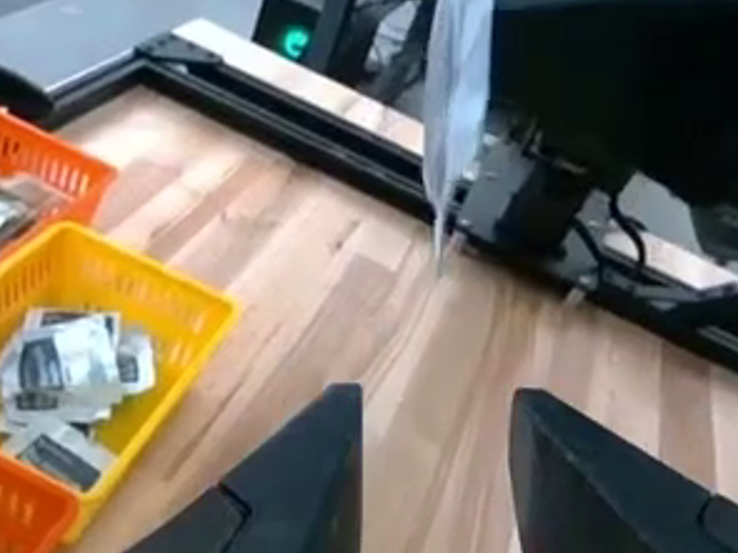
More than 60 centimetres between the camera and the yellow basket at (x=76, y=354)? -> Nope.
More than 20 centimetres between the camera and the surface at (x=91, y=469)? -> Yep.
More than 100 centimetres between the camera and the surface at (x=659, y=381)? -> Nope.
More than 200 centimetres between the camera and the surface at (x=624, y=289)? -> Nope.
More than 20 centimetres between the camera and the surface at (x=554, y=48)? -> Nope.
More than 20 centimetres between the camera and the surface at (x=358, y=341)? -> Yep.
From where the camera is, is the surface at (x=203, y=1) the more distant one compared to the surface at (x=298, y=228)? -> Yep.
What is the true 3D distance from the yellow basket at (x=76, y=354) to the surface at (x=358, y=341)? Don't use digits. -> Twenty centimetres.
